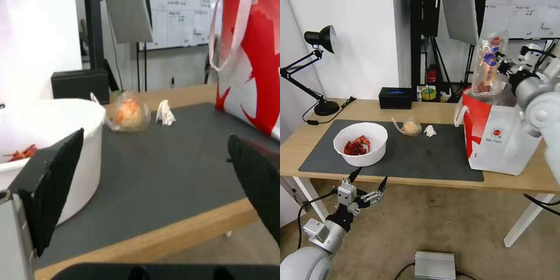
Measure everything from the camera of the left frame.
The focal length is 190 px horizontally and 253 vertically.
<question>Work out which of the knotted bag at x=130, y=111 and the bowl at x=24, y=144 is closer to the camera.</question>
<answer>The closer one is the bowl.</answer>
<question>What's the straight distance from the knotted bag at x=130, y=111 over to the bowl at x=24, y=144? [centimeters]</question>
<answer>Best guess: 24.1 centimeters.</answer>
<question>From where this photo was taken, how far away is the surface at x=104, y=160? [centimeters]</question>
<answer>39.4 centimeters from the camera.</answer>
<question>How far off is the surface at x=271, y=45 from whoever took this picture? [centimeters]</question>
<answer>The surface at x=271, y=45 sits about 38.3 centimeters away.</answer>
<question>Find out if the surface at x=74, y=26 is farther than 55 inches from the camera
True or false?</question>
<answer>False.</answer>
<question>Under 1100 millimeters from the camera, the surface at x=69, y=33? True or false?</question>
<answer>True.</answer>
